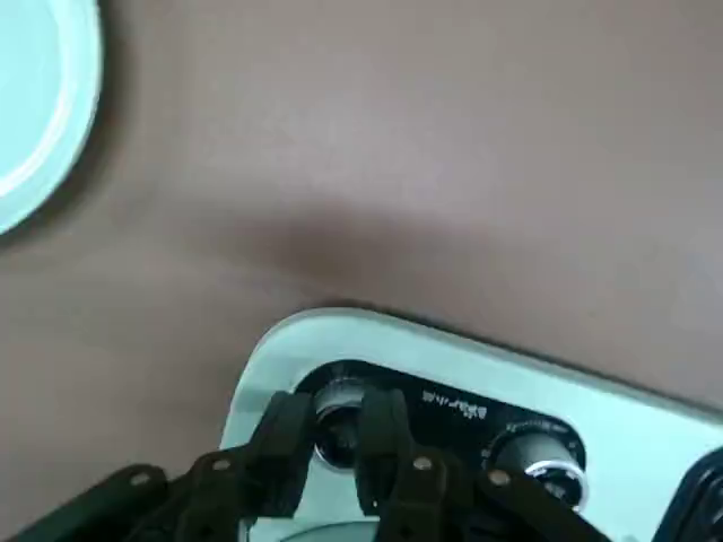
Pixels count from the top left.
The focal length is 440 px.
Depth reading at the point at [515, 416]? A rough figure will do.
About 19 cm.
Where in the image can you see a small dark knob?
[336, 408]
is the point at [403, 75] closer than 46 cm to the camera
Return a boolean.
True
